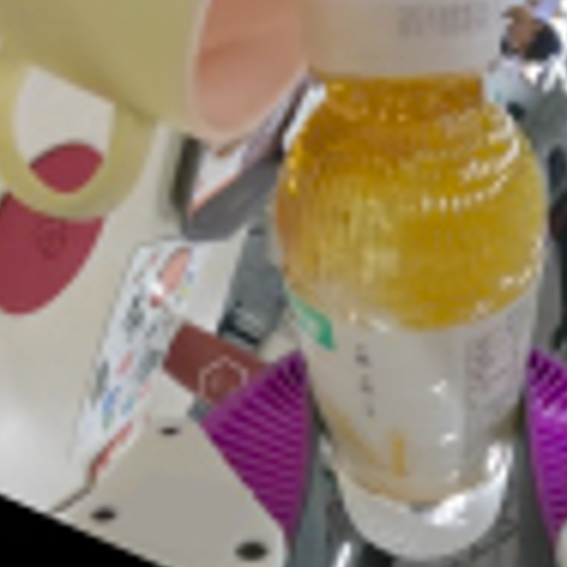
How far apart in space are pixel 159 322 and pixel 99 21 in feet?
1.257

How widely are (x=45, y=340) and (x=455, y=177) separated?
265 millimetres

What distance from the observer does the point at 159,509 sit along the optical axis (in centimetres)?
8.6

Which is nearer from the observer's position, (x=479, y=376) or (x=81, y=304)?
(x=479, y=376)

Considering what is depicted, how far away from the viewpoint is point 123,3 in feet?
0.275

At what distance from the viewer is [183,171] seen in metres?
0.328

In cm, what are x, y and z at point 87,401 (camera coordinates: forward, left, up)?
(37.7, 15.3, -9.6)

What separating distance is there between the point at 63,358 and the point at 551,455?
0.289 meters

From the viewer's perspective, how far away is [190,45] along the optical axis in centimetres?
8.5

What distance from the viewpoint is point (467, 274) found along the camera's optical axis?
0.264 feet

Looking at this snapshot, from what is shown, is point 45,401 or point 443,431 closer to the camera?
point 443,431

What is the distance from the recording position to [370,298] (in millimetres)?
86

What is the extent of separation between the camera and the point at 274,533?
8.1 cm

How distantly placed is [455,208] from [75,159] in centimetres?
19.2

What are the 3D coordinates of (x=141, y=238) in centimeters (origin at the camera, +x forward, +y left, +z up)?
(33.7, 9.3, 2.5)

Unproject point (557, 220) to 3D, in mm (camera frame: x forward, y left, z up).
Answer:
(6690, -3829, 785)

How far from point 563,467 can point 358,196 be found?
0.065 m

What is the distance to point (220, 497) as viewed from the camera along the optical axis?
0.296 ft

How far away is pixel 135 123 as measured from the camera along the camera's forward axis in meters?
0.114

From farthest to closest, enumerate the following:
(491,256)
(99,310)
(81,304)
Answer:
(99,310), (81,304), (491,256)

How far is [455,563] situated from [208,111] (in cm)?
700.3

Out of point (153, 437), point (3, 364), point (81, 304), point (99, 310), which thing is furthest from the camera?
point (99, 310)

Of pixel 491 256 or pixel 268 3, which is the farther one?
pixel 268 3
